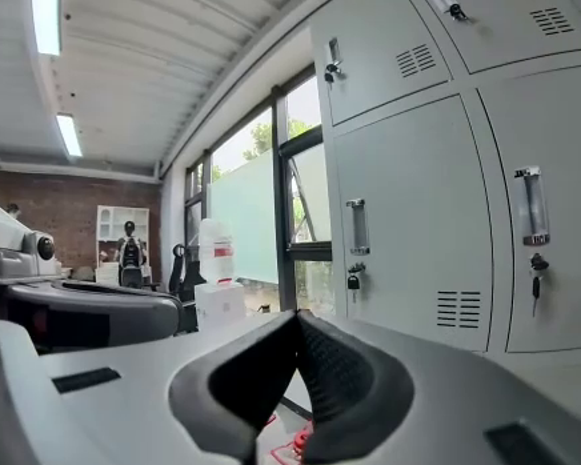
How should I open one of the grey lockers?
Turn its key, then pull the handle gently.
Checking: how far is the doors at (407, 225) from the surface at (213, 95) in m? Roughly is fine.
Approximately 2.3 m.
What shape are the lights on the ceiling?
They are long, narrow rectangles.
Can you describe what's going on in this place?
This is an indoor room with grey metal lockers on the right and tall dark-framed windows beside them. A water bottle stands by the windows, and a dark humanoid-looking figure is near a brick wall at the back. A dark gripper and pale grey surface fill the foreground.
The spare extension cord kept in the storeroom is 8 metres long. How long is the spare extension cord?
8 metres.
